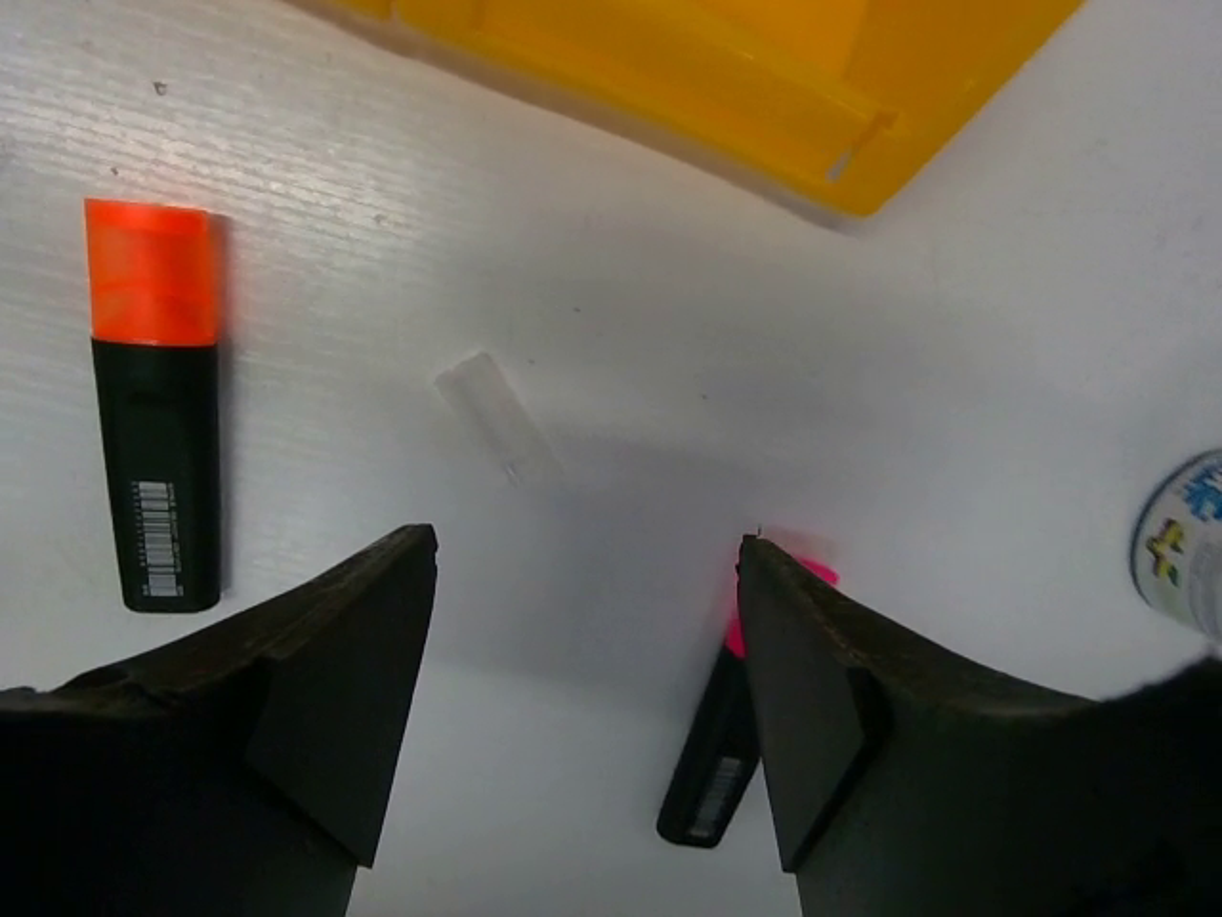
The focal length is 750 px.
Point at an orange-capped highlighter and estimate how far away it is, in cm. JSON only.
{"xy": [149, 253], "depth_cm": 17.3}
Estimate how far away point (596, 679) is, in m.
0.238
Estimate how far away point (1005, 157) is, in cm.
21.8
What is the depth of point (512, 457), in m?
0.215
